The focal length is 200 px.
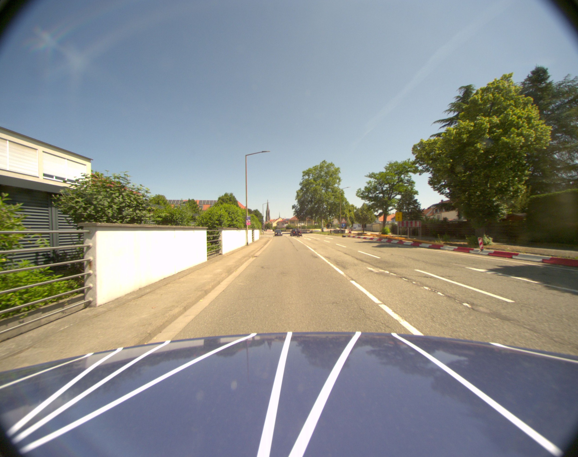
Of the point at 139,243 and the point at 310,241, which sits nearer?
the point at 139,243

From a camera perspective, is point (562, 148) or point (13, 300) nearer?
point (13, 300)

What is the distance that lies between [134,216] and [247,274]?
3995mm

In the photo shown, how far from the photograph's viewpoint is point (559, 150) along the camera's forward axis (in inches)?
779

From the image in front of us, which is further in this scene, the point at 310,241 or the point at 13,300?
the point at 310,241

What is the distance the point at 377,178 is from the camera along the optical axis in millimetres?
36459

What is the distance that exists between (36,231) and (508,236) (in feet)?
88.9

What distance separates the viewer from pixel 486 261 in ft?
28.1

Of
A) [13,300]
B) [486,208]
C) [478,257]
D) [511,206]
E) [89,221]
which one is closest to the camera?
[13,300]

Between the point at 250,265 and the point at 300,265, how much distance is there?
8.20 feet

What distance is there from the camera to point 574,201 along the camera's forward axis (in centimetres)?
1238

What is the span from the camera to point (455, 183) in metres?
15.8

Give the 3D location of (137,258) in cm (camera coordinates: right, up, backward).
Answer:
(-375, -68, -500)

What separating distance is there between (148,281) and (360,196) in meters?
38.2

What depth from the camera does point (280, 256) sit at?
12138 mm

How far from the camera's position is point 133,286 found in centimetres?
483

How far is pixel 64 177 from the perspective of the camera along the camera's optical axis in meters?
18.9

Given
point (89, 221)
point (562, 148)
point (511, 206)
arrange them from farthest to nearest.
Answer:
1. point (562, 148)
2. point (511, 206)
3. point (89, 221)

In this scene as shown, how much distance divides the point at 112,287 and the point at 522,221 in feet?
80.5

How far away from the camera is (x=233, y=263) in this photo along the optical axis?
9.80 metres

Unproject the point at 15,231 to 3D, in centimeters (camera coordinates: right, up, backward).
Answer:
(-416, -2, -307)

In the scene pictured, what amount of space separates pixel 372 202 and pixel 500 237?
73.5ft

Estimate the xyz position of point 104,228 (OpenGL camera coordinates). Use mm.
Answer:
(-4349, 47, -4764)
